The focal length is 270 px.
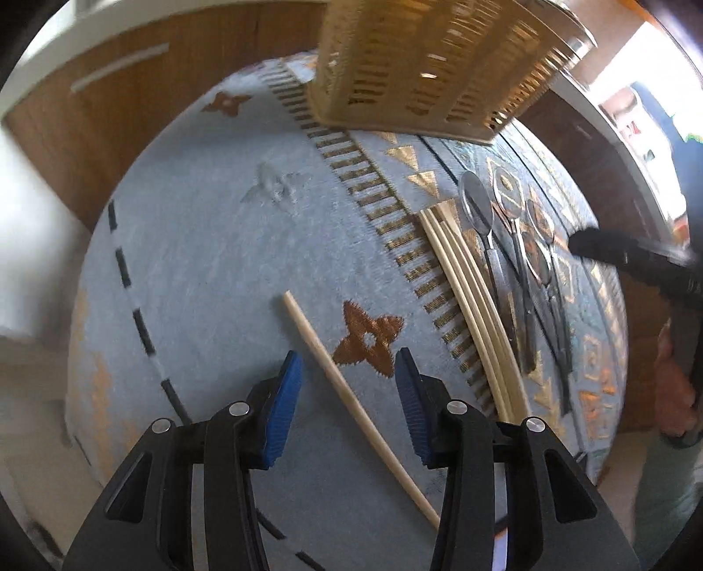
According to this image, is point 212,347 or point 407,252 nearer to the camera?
point 212,347

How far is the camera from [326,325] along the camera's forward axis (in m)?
0.135

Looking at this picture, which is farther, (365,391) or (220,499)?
(365,391)

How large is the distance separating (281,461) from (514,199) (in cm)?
26.8

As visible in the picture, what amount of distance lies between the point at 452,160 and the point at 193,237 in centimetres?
20.0

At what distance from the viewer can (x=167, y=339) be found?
11.2 cm

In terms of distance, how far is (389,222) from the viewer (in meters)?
0.161

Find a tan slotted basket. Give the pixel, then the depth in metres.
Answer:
[422,75], 0.134 metres

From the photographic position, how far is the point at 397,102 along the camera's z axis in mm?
159

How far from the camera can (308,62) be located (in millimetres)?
198

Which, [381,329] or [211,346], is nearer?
[211,346]

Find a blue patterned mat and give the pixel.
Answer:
[211, 246]

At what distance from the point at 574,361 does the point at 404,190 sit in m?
0.215

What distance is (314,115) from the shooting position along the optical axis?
17.0 centimetres

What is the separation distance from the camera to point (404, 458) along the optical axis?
0.411 ft

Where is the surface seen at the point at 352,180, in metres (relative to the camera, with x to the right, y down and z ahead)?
(0.001, -0.071, 0.163)

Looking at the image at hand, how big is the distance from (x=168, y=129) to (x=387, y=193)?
173 millimetres

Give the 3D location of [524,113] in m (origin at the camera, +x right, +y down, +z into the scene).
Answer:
(0.372, -0.380, 0.396)

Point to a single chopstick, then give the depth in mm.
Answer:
(352, 395), 128 mm

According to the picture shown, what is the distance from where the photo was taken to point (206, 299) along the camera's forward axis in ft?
0.402
